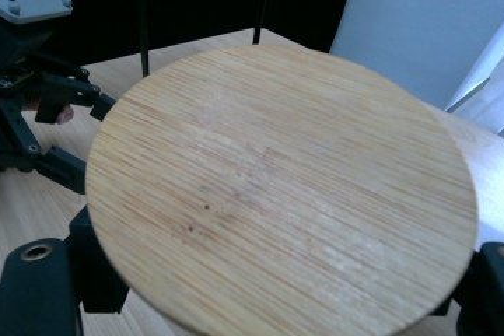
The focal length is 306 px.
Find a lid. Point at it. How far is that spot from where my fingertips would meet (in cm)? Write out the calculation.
Where the fingertips would meet: pixel (249, 185), depth ≈ 11.2 cm
Lid: pixel (279, 189), depth ≈ 6.5 cm
Ahead = object depth − fingertip depth = 6.5 − 11.2 = -4.7 cm
Right of the fingertips ≈ 0.3 cm
Down from the fingertips ≈ -0.2 cm
Distance = √(ahead² + right² + down²) = √((-4.7)² + 0.3² + (-0.2)²) = 4.7 cm
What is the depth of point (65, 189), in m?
0.289
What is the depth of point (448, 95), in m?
1.513
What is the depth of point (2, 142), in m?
0.184
